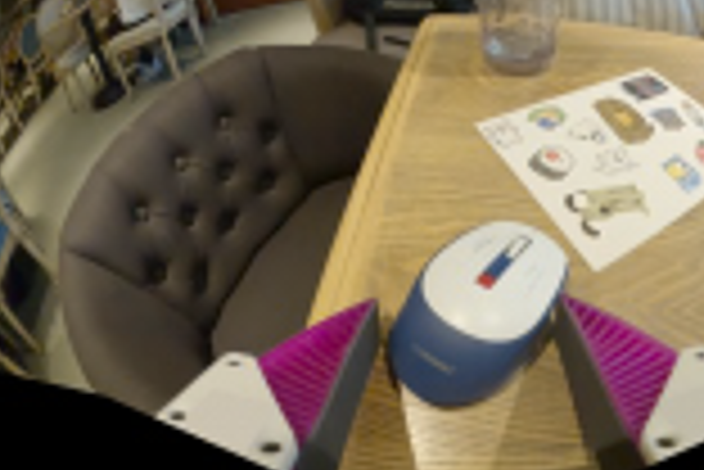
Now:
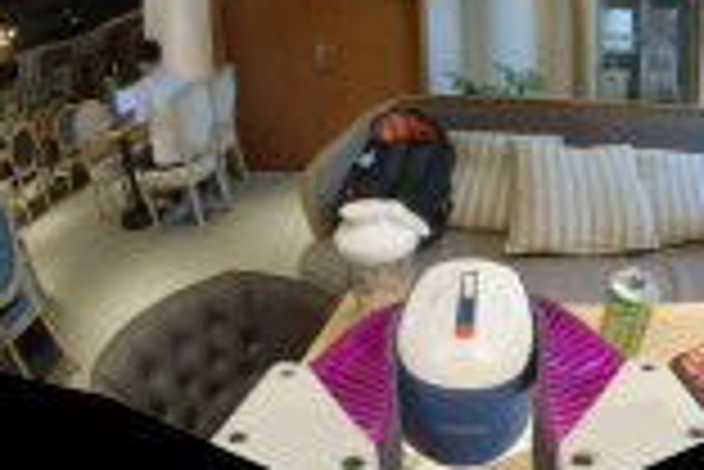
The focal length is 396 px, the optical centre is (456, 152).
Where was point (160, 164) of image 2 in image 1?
[128, 24]
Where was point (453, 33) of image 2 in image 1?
out of view
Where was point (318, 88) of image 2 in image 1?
out of view
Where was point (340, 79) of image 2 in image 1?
out of view
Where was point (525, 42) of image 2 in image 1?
out of view
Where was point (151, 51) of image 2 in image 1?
out of view
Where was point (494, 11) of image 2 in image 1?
out of view
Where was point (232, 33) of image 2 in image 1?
out of view
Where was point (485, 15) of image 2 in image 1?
out of view
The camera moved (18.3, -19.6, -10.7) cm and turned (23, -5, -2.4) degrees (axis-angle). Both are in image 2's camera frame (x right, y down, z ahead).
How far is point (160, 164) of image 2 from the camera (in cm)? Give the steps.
Match in image 1: (128, 24)
Lens distortion: too large to triangulate
Depth by eye: about 210.1 cm
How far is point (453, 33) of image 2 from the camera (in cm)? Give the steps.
Match in image 1: out of view, so can't triangulate
Depth by eye: about 283.3 cm
